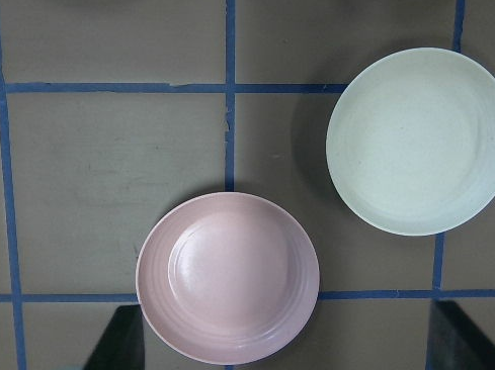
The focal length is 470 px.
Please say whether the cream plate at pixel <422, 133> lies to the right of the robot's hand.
Yes

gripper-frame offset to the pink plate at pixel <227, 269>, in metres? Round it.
Left by 0.04 metres, then down by 0.13 metres, then forward by 0.36 metres

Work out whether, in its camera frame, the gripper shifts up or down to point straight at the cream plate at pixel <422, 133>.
Up

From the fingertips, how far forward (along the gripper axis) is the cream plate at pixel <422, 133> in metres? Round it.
Approx. 0.36 metres

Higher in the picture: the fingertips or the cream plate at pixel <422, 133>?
The cream plate at pixel <422, 133>

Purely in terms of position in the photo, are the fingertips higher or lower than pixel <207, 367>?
Higher

